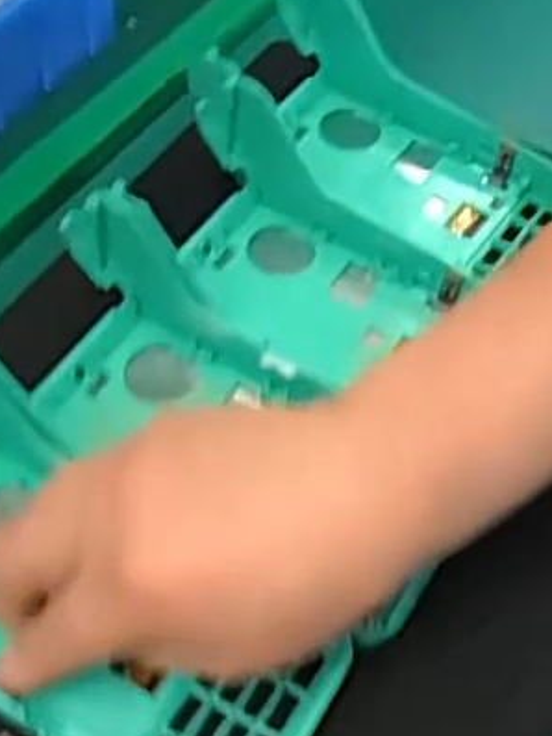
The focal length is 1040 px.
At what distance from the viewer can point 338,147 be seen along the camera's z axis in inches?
18.13

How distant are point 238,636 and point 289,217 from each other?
0.693ft

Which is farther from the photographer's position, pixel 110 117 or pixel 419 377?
pixel 110 117

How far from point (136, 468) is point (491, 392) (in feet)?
0.32

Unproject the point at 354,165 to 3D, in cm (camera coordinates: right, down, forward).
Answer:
(3.4, -8.6, 45.3)

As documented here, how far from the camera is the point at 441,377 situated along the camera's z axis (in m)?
0.28

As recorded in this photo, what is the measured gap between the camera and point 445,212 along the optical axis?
43.9 cm

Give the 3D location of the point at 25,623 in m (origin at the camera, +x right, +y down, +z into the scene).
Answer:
(-0.073, 0.074, 0.298)

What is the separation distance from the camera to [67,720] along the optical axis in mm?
311

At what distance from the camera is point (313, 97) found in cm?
47.9

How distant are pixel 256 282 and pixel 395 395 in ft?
0.45

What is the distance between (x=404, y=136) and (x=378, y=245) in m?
0.07

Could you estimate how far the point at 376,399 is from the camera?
0.29 m

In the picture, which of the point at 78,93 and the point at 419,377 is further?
the point at 78,93

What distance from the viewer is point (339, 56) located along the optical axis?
46.5 centimetres

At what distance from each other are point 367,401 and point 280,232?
0.16 metres

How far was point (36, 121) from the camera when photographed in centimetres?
49.6

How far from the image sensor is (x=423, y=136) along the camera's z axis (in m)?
0.46

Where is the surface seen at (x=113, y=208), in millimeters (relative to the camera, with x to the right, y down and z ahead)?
(-56, -54, 364)

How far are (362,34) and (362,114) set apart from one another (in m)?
0.04
